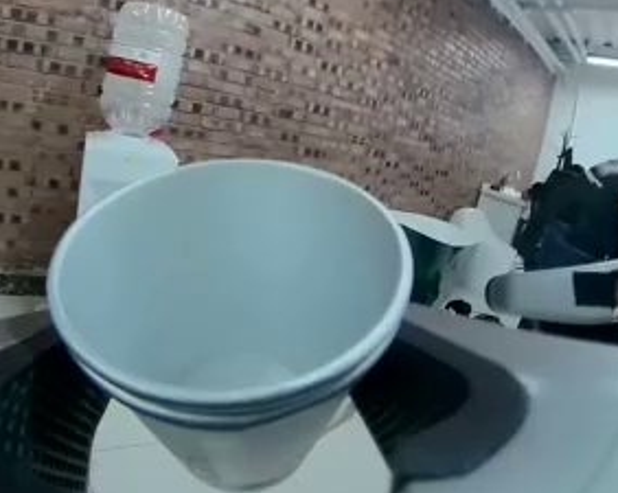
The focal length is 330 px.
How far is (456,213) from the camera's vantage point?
3.05 meters

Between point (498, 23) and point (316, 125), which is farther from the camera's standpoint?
point (498, 23)

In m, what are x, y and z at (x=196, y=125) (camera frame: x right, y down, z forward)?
(-0.499, -0.528, 1.343)

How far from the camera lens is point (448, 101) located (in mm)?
2419

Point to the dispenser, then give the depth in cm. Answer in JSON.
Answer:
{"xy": [117, 169], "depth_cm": 86.5}

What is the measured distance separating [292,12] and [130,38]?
3.048 ft

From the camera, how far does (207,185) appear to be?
92 mm

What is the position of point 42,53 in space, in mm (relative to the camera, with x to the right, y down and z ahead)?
(-979, -669, 825)

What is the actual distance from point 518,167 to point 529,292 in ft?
15.01

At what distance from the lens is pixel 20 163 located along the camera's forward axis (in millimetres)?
970

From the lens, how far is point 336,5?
1.47 meters

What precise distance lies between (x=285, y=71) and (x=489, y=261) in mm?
2016

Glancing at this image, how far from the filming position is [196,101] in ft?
4.23

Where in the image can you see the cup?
[233,305]

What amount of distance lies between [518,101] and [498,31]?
985 millimetres

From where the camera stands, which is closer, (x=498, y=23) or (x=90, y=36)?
(x=90, y=36)

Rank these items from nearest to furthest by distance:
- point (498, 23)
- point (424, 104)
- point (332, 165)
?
1. point (332, 165)
2. point (424, 104)
3. point (498, 23)

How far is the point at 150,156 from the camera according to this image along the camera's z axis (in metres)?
0.91

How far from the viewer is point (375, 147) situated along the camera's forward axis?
83.08 inches
